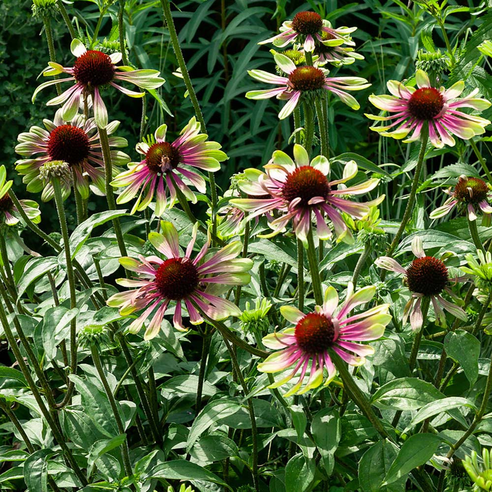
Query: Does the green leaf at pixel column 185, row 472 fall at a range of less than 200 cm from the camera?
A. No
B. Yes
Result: B.
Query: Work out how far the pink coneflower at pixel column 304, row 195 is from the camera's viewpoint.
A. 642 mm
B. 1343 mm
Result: A.
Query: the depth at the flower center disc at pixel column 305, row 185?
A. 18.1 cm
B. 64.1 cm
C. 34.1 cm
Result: B.
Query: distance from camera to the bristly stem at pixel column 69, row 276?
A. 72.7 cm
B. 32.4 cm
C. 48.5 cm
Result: A.
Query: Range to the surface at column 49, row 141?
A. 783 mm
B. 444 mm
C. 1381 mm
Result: A.
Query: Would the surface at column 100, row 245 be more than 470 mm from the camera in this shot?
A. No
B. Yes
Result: B.
